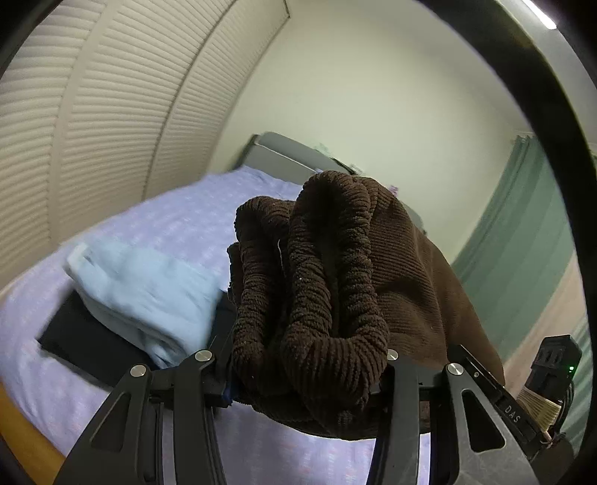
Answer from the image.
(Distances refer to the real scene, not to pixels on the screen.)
How far would I have to move to get from the spot at pixel (247,81) to the spot at pixel (132,147) in a straight line?
1.5 m
Which of the spot at pixel (132,147) and the spot at pixel (470,113) is the camera farther from?
the spot at pixel (470,113)
Can you tell me which is farther away, the spot at pixel (250,344) or the spot at pixel (465,275)?
the spot at pixel (465,275)
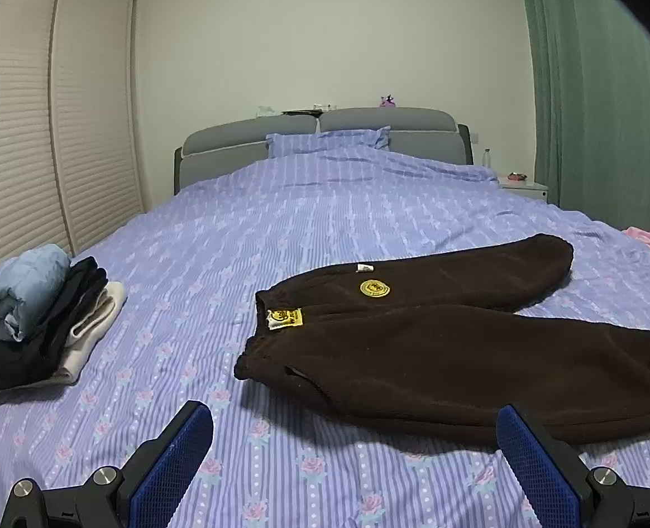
How far would I have to move to get from the spot at pixel (286,182) to the spot at pixel (251,148) in a straight line?
0.6 m
Which of the spot at pixel (251,148) and the spot at pixel (473,279) is the camera farther from?
the spot at pixel (251,148)
Can you tell me which is farther away, the spot at pixel (301,289) or the spot at pixel (500,91)?
the spot at pixel (500,91)
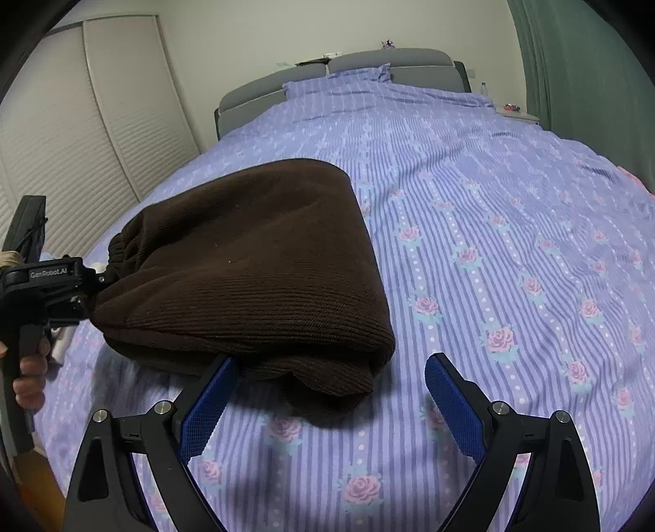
How far would I have to move to get from the spot at pixel (199,331) to the spot at pixel (253,97) in a straight line?
1.9 m
Which of the spot at pixel (199,331) and the spot at pixel (283,442) is the camera farther from?
the spot at pixel (283,442)
Can you tell me which is farther away, the spot at pixel (294,66) or the spot at pixel (274,114)?
the spot at pixel (294,66)
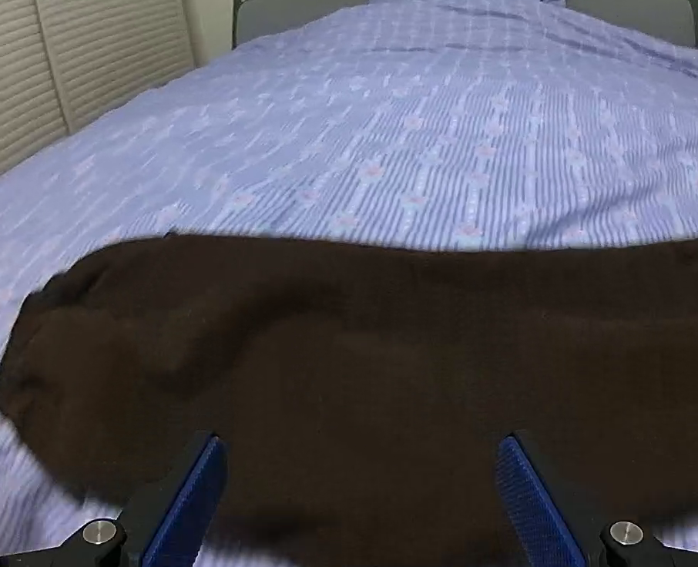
How far would I have to move to get from the spot at pixel (94,156) to the spot at pixel (452,39) in a straight line?
0.9 m
Which of the spot at pixel (589,186) and the spot at pixel (354,40) is the camera farther from?
the spot at pixel (354,40)
Can you tell me which is farther away, the spot at pixel (20,410) or the spot at pixel (452,39)?
the spot at pixel (452,39)
